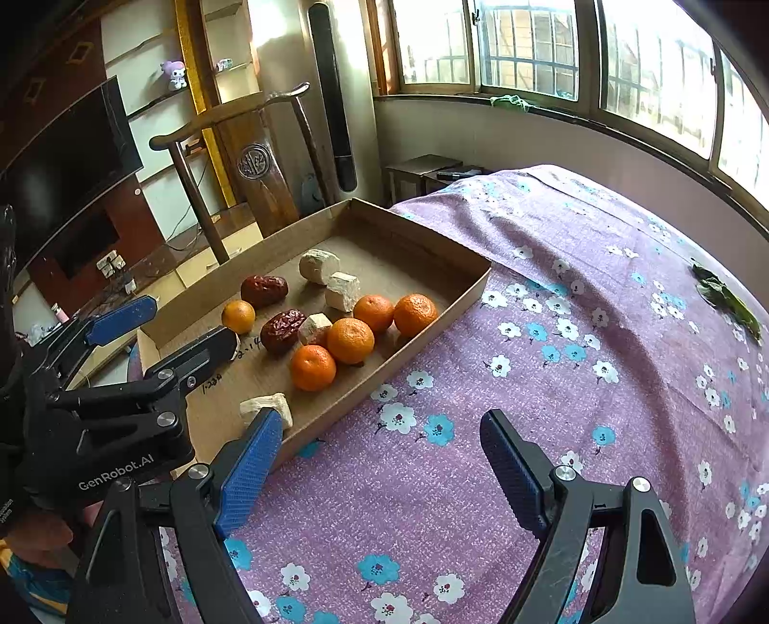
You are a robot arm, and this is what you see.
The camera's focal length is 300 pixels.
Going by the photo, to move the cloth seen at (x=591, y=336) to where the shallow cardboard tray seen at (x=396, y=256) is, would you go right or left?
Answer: left
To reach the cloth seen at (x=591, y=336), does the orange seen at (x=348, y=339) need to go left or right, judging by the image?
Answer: right
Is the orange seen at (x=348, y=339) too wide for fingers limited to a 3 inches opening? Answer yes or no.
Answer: no
